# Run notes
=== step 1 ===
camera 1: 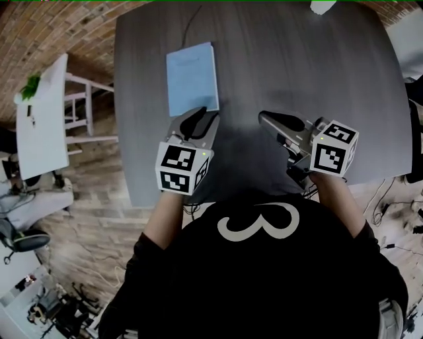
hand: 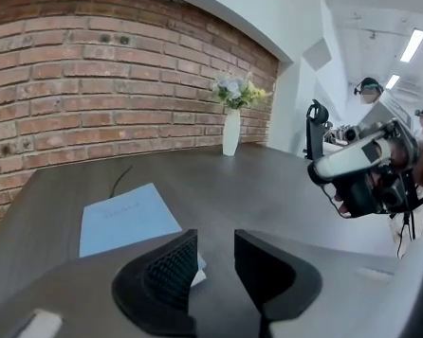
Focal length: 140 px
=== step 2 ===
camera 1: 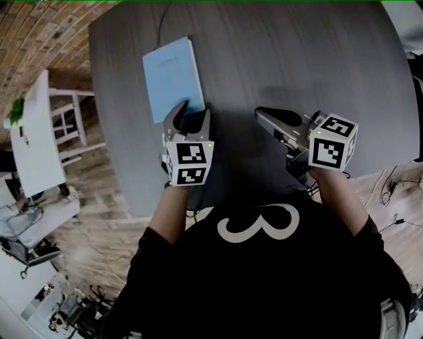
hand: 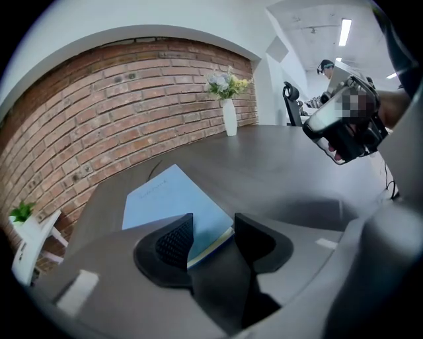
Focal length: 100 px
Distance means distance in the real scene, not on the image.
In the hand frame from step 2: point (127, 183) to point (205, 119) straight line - 22.3 inches
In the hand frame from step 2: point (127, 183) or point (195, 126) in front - point (127, 183)
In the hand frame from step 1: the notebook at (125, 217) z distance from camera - 8.9 inches
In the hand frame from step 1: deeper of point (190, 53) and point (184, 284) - point (190, 53)
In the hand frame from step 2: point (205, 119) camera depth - 24.4 inches
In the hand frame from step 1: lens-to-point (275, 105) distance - 40.7 inches
